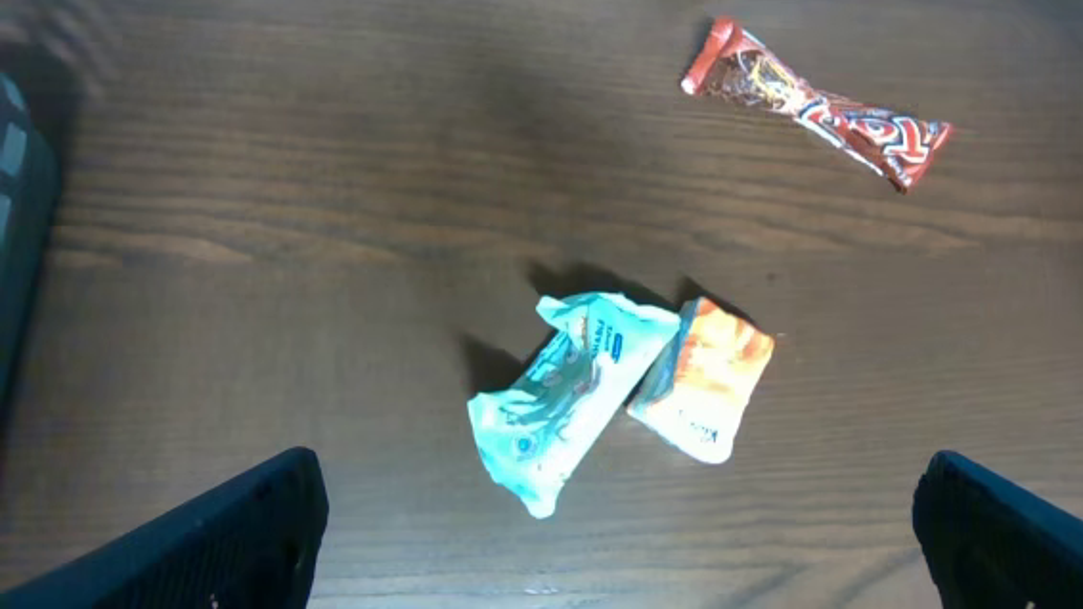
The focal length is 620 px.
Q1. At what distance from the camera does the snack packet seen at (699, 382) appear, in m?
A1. 0.320

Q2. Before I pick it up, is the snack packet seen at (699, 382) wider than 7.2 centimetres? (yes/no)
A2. No

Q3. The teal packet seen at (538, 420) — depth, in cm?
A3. 29.6

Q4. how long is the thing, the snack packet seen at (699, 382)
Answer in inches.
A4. 3.0

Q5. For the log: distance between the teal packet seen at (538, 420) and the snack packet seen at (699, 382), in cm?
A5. 8.4

